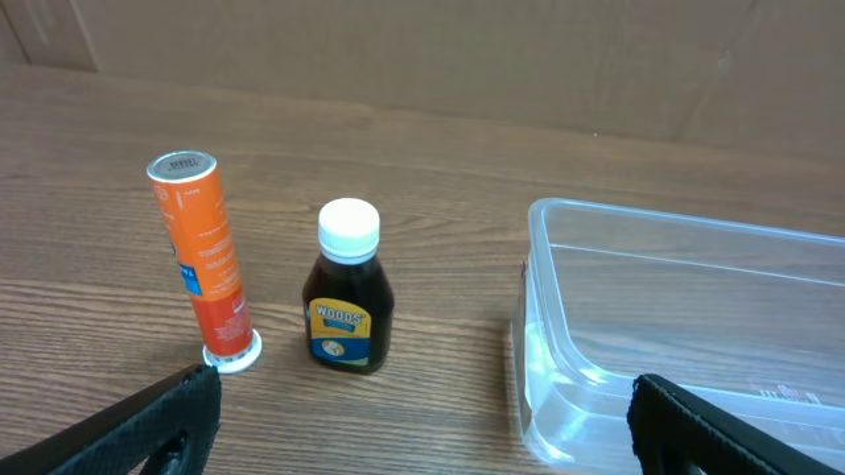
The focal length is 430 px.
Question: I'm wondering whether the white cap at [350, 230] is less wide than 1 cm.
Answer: No.

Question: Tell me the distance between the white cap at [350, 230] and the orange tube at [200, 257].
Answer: 7.1 cm.

